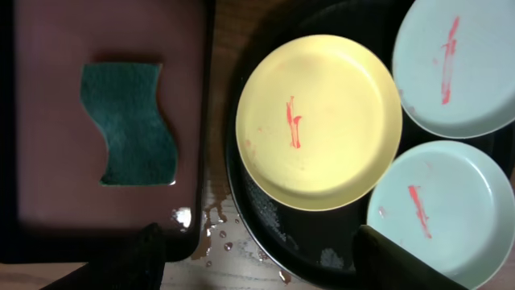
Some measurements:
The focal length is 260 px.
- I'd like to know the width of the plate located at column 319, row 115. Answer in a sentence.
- The estimated width of the plate located at column 319, row 115 is 18.6 cm.
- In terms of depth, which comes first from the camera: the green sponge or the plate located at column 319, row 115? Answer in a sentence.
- Out of the green sponge and the plate located at column 319, row 115, closest to the camera is the green sponge.
